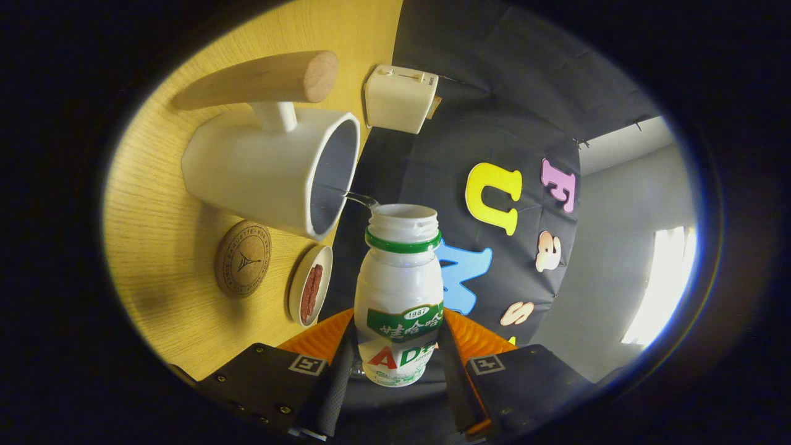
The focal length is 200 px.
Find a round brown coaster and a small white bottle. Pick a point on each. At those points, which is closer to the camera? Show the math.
Round brown coaster: pixel (245, 246), depth ≈ 14.7 cm
Small white bottle: pixel (399, 280), depth ≈ 9.6 cm
Comparison: 9.6 < 14.7
Closer to the camera: small white bottle
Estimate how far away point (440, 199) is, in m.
0.800
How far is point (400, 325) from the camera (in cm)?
9.7
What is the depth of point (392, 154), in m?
0.768
